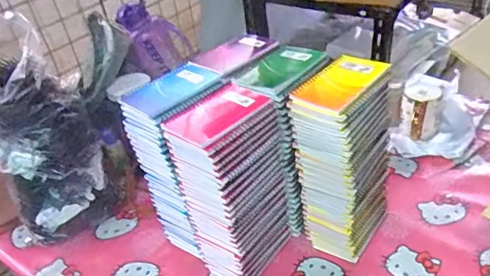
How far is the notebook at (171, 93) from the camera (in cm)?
67.6
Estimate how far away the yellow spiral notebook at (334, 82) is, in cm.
64.4
